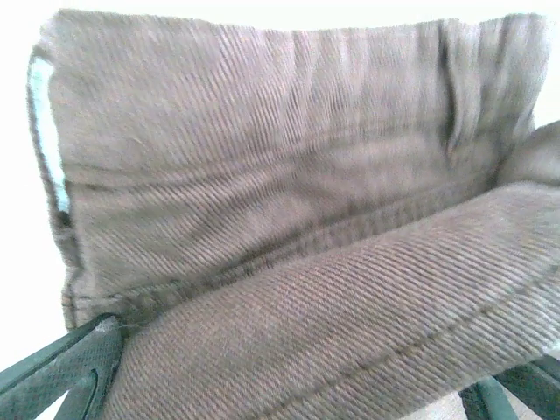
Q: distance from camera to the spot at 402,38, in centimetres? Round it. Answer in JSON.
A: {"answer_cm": 15}
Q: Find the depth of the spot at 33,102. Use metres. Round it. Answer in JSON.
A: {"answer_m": 0.10}
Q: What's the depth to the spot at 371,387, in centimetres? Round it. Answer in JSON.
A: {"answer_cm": 7}
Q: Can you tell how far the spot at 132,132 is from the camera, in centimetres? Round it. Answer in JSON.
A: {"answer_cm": 11}
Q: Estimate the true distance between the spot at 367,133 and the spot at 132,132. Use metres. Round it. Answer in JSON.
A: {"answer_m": 0.09}
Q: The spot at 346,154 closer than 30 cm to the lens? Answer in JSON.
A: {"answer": true}
